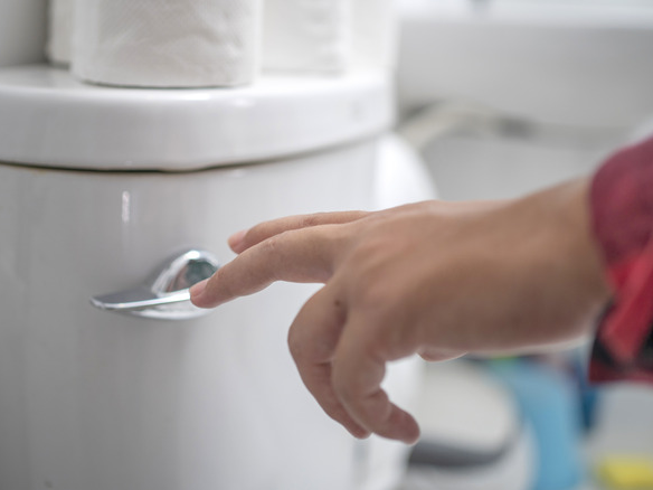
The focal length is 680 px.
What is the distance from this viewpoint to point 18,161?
346mm

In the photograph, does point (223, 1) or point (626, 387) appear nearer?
point (223, 1)

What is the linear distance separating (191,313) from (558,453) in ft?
2.86

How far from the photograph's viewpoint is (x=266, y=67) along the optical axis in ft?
1.66

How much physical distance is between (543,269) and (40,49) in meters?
0.43

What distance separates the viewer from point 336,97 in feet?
1.42

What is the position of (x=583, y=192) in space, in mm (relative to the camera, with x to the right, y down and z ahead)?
(85, -17, 226)

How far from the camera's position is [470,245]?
9.3 inches

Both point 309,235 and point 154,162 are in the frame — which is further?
point 154,162

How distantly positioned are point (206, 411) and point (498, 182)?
2.91 feet

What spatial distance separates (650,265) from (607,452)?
3.76 ft

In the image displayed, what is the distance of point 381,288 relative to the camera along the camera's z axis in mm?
243

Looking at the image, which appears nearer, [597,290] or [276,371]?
[597,290]

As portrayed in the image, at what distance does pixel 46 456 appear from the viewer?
380 millimetres

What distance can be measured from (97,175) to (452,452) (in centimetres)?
61

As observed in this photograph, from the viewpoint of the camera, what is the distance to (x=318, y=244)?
0.28 m

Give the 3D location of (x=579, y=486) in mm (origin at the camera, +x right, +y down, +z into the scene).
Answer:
(403, 384, 1091)

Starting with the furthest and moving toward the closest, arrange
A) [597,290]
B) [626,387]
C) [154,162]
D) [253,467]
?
1. [626,387]
2. [253,467]
3. [154,162]
4. [597,290]

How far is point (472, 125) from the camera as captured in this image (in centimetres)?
110

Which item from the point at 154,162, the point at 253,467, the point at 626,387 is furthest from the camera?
the point at 626,387

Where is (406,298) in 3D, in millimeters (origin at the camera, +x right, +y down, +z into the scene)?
(28, 19, 238)

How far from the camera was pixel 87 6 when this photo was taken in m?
0.37

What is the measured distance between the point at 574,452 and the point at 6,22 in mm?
1014
